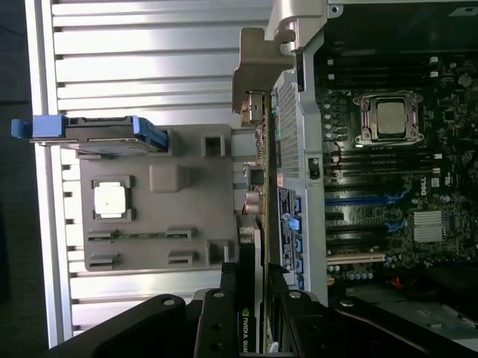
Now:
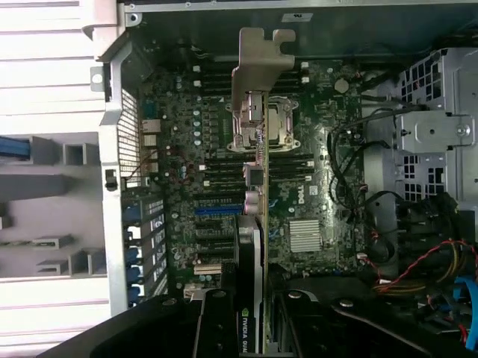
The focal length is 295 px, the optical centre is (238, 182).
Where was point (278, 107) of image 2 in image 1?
[405, 101]
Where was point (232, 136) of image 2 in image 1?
[360, 129]
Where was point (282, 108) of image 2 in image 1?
[409, 102]
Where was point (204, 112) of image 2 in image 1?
[332, 105]
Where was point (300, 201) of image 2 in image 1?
[422, 193]
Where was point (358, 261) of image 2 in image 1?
[477, 251]
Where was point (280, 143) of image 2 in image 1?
[406, 136]
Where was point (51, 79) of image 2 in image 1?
[175, 71]
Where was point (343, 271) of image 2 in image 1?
[463, 261]
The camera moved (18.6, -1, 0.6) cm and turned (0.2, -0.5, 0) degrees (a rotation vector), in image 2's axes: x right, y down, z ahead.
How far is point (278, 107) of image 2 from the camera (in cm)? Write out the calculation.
Same point in image 1: (405, 101)
Lens distortion: small
Corrected for the turn = (405, 101) rotated by (-0.2, 0.5, 0) degrees = (408, 102)
Disparity in x = 408 - 278 = 130 px
Pixels from centre = 408 - 238 = 170 px
Depth = (focal length * move right - pixels from centre * move ahead) / disparity = (295 * 18.6 - 170 * 0.6) / 130 = (5487 - 102) / 130 = 5385 / 130 = 41.4 cm
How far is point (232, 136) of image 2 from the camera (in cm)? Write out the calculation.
Same point in image 1: (360, 129)
Lens distortion: small
Corrected for the turn = (360, 129) rotated by (-0.2, 0.5, 0) degrees = (363, 130)
Disparity in x = 363 - 232 = 131 px
Pixels from centre = 363 - 238 = 125 px
Depth = (focal length * move right - pixels from centre * move ahead) / disparity = (295 * 18.6 - 125 * 0.6) / 131 = (5487 - 75) / 131 = 5412 / 131 = 41.3 cm
